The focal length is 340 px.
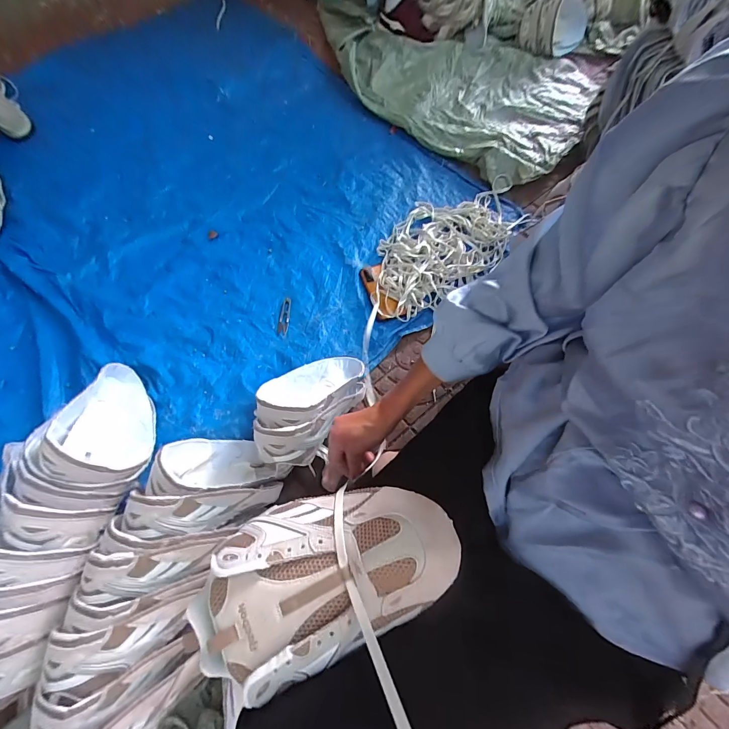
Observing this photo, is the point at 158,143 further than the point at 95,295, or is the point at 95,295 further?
the point at 158,143

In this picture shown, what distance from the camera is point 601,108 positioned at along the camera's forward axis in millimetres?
1031

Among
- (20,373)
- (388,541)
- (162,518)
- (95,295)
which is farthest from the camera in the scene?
(95,295)

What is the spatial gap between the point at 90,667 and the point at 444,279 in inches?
37.09

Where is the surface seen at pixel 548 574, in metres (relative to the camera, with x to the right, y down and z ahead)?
(0.173, 0.199, 0.322)

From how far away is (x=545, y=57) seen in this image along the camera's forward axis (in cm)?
126.0

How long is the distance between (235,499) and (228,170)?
3.215 ft

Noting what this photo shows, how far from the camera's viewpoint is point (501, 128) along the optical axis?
1.13m

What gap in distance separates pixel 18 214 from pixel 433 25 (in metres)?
1.55

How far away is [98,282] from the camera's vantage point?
2.868 ft

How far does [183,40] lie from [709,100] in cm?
167.6

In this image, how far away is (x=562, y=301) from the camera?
0.31 m

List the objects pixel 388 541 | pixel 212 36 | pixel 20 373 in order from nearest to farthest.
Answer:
pixel 388 541, pixel 20 373, pixel 212 36

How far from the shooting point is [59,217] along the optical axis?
3.135ft

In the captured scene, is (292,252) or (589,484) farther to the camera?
(292,252)

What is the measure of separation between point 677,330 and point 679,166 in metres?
0.09

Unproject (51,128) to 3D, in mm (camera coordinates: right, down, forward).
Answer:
(-1015, -764, 1104)

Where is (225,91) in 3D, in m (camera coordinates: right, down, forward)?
(-0.469, -0.926, 1.156)

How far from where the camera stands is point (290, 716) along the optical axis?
0.26m

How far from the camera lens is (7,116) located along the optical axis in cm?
104.3

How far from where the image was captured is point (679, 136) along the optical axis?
0.592 feet

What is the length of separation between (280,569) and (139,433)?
0.55m

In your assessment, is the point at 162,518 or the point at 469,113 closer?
the point at 162,518
